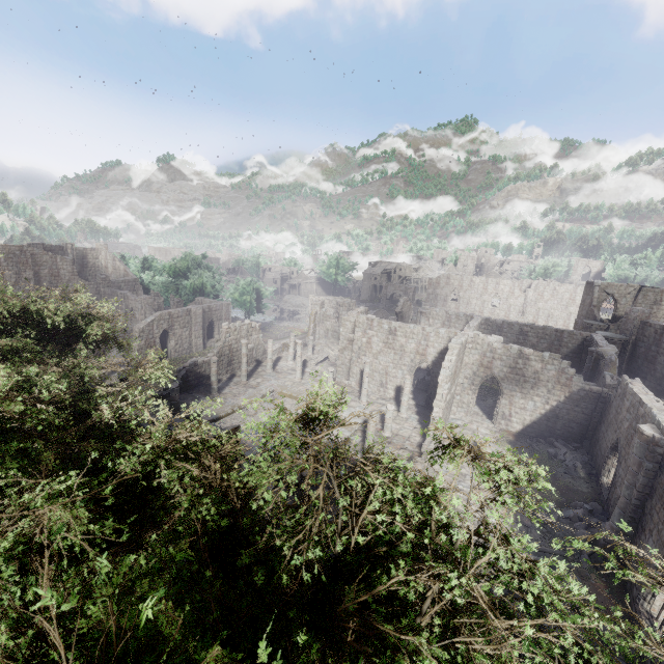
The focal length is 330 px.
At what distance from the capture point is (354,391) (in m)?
30.5

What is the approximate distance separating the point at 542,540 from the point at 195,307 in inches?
1543

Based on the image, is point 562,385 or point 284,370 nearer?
point 562,385

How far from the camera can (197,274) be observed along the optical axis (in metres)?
52.8

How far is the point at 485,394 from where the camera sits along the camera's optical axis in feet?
104

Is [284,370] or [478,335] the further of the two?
[284,370]

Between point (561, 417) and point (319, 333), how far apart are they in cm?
2806

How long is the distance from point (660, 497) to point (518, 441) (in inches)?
461

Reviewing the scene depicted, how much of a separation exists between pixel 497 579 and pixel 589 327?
40708 mm

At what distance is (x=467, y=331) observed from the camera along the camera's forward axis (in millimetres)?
26000

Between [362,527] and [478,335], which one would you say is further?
[478,335]

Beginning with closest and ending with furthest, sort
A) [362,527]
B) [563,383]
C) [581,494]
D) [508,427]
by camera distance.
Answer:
1. [362,527]
2. [581,494]
3. [563,383]
4. [508,427]

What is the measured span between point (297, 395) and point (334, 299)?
27544 millimetres

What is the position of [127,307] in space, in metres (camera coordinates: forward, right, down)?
(48.16, -29.72, -3.54)

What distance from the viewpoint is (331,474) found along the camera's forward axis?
15.9 ft

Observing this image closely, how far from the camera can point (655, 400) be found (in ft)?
51.4

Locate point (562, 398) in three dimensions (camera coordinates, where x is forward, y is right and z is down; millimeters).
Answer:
(23234, 16155, 4683)

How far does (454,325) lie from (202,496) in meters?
33.4

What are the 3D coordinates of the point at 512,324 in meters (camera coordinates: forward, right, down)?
(32.56, 17.65, -0.76)

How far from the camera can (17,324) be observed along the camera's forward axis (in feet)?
41.3

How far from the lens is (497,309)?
6831cm

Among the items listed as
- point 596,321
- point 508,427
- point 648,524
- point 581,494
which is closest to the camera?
point 648,524

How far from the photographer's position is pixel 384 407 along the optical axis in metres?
28.0
